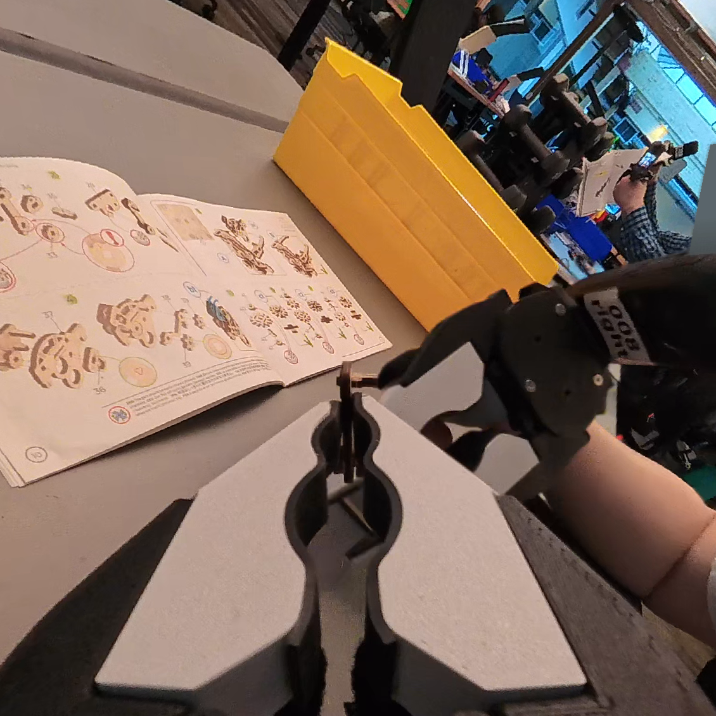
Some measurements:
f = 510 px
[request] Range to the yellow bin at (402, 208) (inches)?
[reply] around 18.6 in
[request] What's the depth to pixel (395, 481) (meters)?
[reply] around 0.097 m
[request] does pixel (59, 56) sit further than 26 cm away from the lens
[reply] yes
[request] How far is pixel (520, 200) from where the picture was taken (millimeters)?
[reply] around 1060 mm
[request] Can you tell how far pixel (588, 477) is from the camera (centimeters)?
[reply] around 37.5 cm
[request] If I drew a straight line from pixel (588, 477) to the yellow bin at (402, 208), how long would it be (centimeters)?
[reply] around 27.2 cm
